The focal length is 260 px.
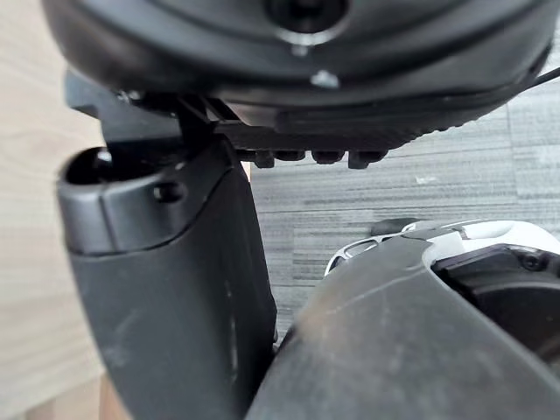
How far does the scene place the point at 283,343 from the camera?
0.068 metres

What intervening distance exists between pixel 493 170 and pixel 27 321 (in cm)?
77.4

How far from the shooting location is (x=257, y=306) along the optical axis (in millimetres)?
64

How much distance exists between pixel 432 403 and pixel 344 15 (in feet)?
0.189

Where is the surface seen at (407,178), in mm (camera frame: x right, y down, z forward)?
(280, -80, 609)

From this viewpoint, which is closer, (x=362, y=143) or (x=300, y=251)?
(x=362, y=143)

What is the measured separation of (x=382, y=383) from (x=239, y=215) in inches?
1.68

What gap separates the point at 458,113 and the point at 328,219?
1.981ft

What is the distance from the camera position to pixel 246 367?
0.195 ft

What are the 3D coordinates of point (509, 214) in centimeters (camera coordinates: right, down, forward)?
(45.9, 0.2, 54.0)

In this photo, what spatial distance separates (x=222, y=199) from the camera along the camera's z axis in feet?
0.189

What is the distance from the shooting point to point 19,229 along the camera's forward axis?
0.259 metres

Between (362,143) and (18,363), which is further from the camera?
(18,363)

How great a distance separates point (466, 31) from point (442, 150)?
2.135ft

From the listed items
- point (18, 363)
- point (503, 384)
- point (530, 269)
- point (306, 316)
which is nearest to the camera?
point (503, 384)

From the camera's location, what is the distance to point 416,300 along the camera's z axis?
0.063 m

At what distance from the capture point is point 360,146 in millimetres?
82

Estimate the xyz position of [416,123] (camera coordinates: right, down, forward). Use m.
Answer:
(0.031, -0.021, 0.062)

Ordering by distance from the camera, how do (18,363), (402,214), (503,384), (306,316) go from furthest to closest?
1. (402,214)
2. (18,363)
3. (306,316)
4. (503,384)

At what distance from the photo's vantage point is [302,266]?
66.3 centimetres

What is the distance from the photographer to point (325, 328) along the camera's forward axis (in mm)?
63

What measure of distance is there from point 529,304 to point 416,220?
557mm

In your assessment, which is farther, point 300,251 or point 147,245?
point 300,251
